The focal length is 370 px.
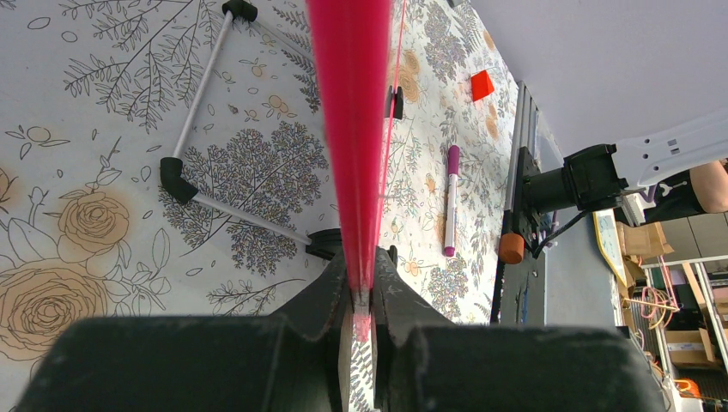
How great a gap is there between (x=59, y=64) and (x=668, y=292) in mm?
4591

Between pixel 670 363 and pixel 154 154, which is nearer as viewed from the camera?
pixel 154 154

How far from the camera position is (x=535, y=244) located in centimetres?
55.6

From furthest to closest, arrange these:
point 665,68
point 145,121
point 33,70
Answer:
point 665,68, point 145,121, point 33,70

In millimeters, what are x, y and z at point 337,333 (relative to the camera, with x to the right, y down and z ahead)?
(-5, 23, 69)

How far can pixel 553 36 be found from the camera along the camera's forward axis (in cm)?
69.9

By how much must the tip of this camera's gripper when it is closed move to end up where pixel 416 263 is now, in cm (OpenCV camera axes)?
(4.9, 3.0, 19.2)

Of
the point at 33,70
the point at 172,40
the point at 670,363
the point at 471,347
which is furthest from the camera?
the point at 670,363

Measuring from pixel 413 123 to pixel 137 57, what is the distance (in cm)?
26.9

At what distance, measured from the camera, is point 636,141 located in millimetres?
451

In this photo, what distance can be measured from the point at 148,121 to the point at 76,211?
60 millimetres

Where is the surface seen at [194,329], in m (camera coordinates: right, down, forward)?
(-0.016, 0.011, 0.035)

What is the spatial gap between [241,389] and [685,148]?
1.767 ft

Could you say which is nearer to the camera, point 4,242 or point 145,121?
point 4,242

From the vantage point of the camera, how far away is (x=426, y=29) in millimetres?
493

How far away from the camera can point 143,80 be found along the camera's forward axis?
0.201 metres

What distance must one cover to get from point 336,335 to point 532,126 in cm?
78.0

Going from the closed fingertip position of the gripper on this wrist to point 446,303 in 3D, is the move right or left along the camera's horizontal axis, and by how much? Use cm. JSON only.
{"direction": "right", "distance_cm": 8.1}

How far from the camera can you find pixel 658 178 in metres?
0.439

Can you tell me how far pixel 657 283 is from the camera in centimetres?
367.2

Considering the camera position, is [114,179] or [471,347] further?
[114,179]

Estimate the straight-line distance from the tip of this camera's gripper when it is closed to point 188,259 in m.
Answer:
0.102

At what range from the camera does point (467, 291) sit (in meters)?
0.396

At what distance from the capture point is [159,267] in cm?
18.3

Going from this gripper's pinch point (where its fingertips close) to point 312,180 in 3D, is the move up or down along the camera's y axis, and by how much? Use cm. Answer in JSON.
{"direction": "up", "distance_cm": 4.0}

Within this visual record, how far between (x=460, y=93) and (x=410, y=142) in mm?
185

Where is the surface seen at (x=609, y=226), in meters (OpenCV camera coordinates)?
(0.661, 0.044, 0.995)
